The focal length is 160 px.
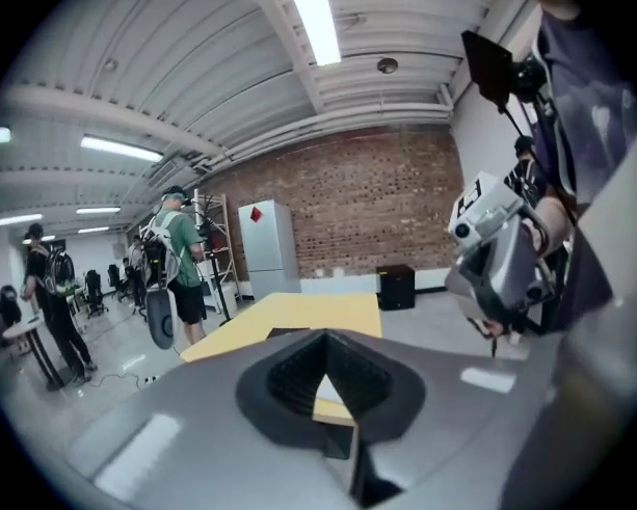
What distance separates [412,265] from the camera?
2030 mm

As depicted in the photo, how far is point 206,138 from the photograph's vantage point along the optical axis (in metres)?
1.898

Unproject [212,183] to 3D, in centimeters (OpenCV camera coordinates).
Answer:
(-213.1, -142.6, 263.5)

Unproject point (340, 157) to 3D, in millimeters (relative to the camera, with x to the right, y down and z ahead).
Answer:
(311, -1408, 2020)

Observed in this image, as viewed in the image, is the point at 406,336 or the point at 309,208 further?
the point at 309,208

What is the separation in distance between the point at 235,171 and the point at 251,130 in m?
0.799

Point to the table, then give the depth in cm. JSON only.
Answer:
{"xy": [296, 313], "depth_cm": 67.0}

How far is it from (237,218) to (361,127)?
250.2 centimetres

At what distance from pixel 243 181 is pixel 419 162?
2812 mm

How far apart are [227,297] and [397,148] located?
11.052ft

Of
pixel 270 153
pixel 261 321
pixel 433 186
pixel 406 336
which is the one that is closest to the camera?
pixel 261 321

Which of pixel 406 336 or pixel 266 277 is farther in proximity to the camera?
pixel 266 277

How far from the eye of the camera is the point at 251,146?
6.583 feet

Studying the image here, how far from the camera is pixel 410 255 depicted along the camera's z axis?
2012 mm

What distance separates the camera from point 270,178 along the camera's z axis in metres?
2.327

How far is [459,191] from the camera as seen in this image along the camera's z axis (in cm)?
167.6

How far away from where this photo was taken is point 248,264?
6.441 feet

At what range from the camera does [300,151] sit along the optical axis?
213.7cm
